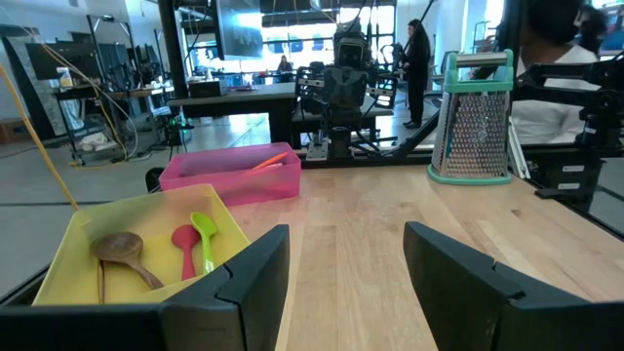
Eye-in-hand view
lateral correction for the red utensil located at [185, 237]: 8.0 inches to the left
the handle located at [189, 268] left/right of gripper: left
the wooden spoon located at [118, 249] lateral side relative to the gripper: left
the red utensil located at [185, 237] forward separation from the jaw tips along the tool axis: 12.4 inches
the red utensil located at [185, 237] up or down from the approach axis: down
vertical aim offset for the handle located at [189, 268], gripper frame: 7.5 inches down
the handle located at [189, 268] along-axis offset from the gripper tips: 9.5 inches
